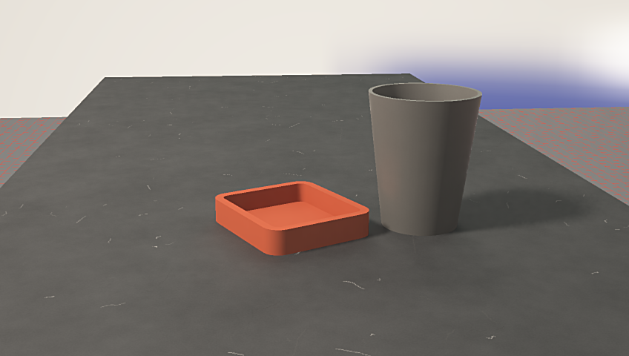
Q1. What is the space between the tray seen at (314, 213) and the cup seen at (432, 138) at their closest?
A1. approximately 1.5 cm

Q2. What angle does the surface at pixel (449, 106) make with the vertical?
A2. approximately 7°

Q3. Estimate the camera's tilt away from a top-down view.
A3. approximately 74°

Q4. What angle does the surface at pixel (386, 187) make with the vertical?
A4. approximately 7°

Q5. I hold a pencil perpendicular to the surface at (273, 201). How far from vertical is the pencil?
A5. approximately 89°

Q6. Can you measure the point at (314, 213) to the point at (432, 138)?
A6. approximately 12.7 cm

